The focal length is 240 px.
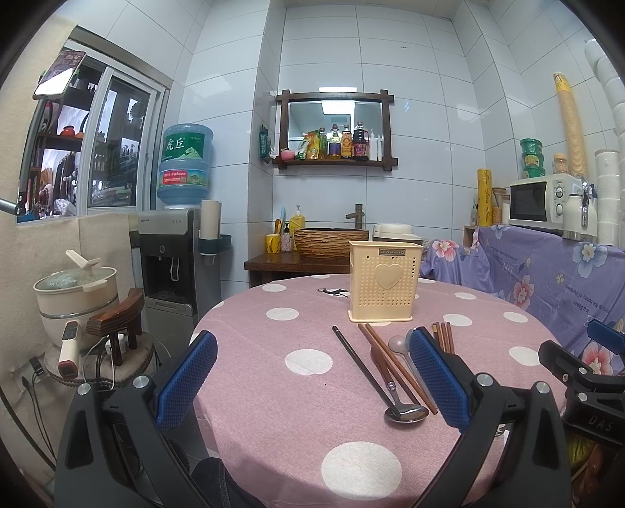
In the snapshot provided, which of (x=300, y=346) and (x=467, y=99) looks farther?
(x=467, y=99)

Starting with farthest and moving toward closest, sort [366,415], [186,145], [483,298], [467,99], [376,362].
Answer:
[467,99]
[186,145]
[483,298]
[376,362]
[366,415]

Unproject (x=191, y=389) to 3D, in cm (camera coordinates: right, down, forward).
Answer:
(-4.8, 5.0, 7.5)

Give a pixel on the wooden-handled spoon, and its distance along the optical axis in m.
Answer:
(394, 390), 0.252 m

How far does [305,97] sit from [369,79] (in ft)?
1.56

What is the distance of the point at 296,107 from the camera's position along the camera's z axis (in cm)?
137.7

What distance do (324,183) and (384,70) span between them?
0.98m

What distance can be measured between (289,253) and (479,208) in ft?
3.87

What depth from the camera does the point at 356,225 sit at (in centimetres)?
139.4

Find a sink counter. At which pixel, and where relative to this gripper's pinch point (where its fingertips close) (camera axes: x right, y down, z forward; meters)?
(293, 262), offset (-0.093, -0.036, 0.982)

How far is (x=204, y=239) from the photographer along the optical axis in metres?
0.94

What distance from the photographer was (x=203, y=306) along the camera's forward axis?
103.0cm

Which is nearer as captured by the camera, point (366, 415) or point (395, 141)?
point (366, 415)

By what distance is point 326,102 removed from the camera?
52.92 inches

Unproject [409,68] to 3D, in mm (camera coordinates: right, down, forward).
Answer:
(697, -1393, 1200)

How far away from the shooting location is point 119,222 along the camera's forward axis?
80.6 cm

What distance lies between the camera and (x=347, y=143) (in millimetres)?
1300

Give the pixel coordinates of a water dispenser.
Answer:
(178, 249)

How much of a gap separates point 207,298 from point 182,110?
1.11m

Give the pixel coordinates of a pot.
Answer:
[76, 292]

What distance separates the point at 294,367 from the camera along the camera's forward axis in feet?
1.01
